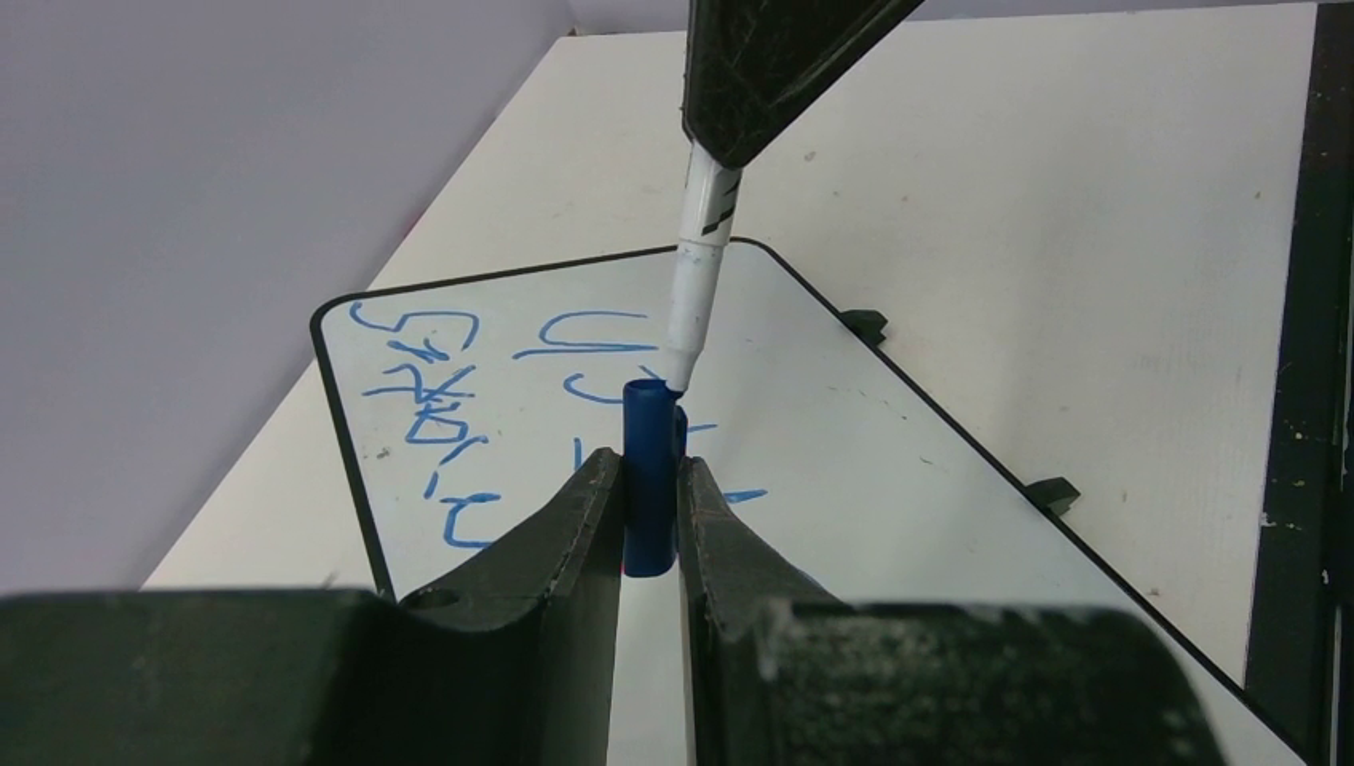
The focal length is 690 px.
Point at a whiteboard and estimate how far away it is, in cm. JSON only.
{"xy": [476, 367], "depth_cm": 35.6}
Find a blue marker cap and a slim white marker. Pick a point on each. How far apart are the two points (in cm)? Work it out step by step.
Blue marker cap: at (655, 418), depth ≈ 13.9 cm
Slim white marker: at (712, 182), depth ≈ 12.1 cm
Difference across the image ≈ 4.3 cm
Depth difference = 13.9 − 12.1 = 1.8 cm
Distance = √(difference across the image² + depth difference²) = √(4.3² + 1.8²) = 4.7 cm
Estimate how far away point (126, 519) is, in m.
0.55
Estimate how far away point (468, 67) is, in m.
0.73
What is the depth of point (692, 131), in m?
0.12
